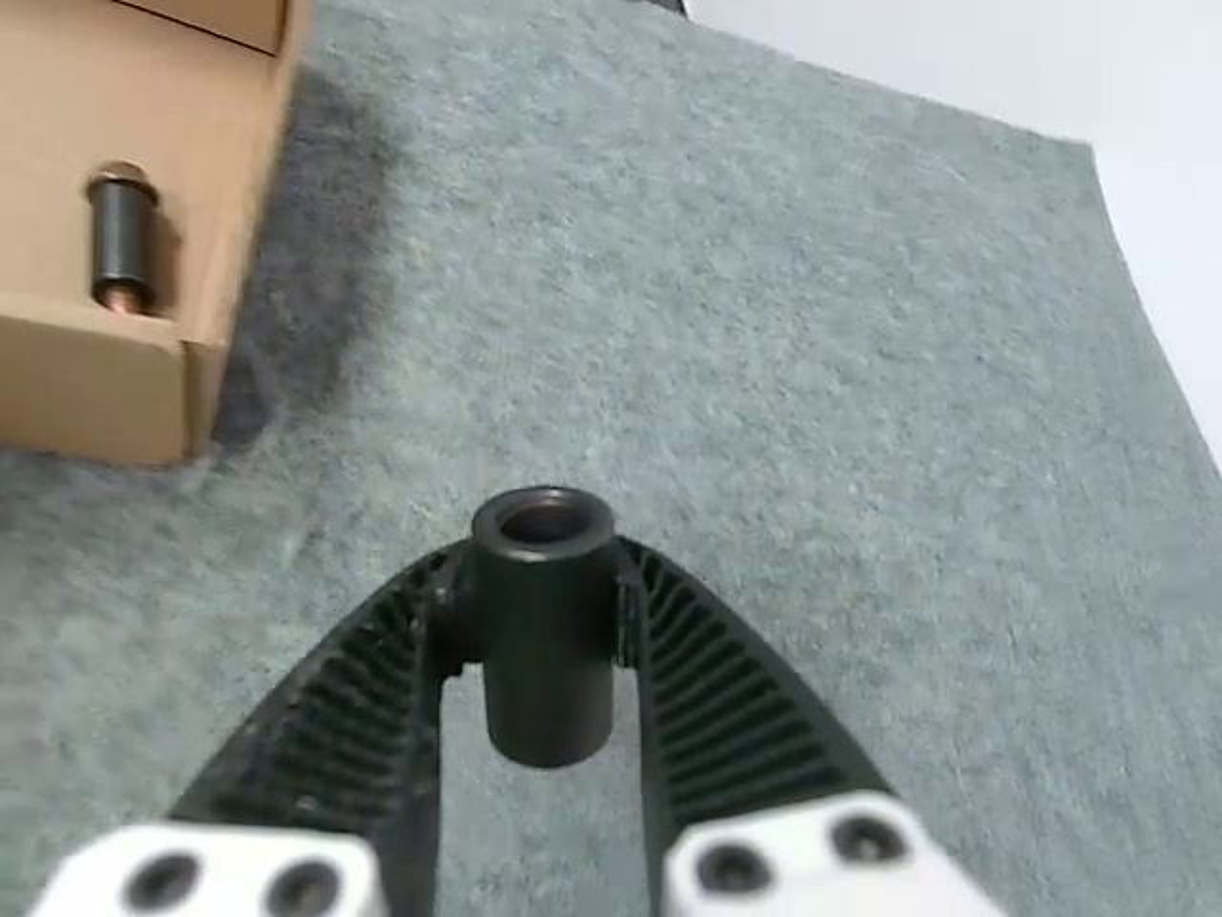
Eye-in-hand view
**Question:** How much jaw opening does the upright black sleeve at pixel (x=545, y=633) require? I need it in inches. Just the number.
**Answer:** 0.9

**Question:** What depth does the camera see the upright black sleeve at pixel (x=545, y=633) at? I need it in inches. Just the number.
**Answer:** 4.7

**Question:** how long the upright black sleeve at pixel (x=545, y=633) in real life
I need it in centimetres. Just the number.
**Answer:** 4.2

